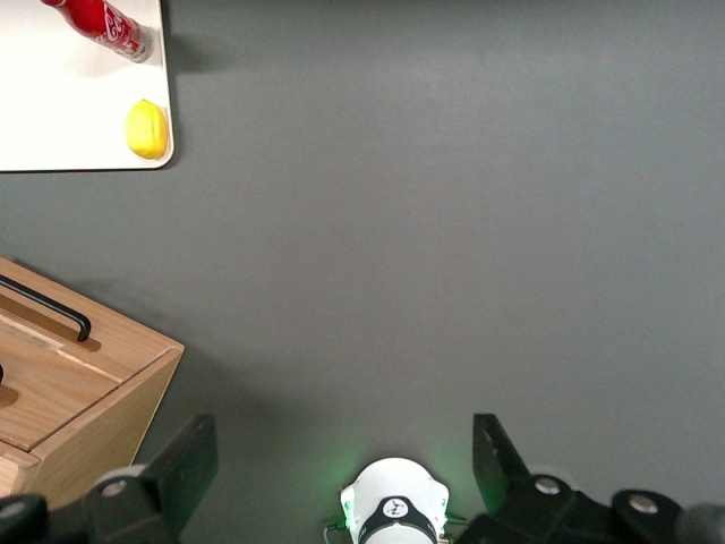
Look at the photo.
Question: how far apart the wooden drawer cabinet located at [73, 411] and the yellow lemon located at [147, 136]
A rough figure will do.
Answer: Around 0.38 m.

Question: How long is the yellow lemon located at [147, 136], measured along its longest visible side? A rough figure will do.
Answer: Around 0.08 m, longest side.

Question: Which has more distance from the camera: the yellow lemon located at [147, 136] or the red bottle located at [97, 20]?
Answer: My answer is the yellow lemon.

